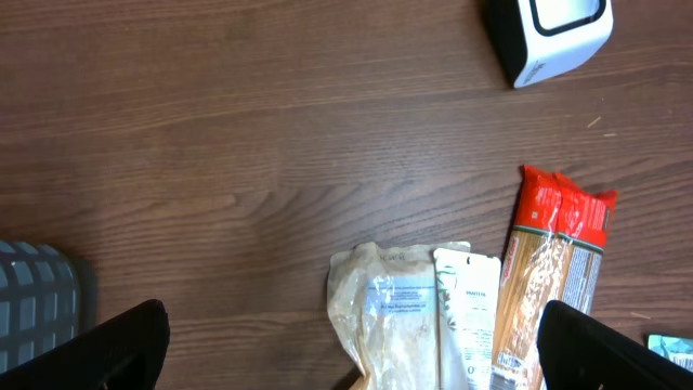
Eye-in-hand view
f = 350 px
From the lens, the spot at (184,287) is about 35.7 centimetres away.
The camera sees the spot at (322,299) at a depth of 35.7 centimetres.
Seen from the camera, the spot at (431,170) lies at a depth of 37.3 centimetres.
In camera coordinates, the spot at (14,231) has a depth of 36.3 centimetres.
The camera is separated from the spot at (433,358) by 32.3 centimetres.
By my estimate, the spot at (656,294) is 35.9 centimetres from the camera.
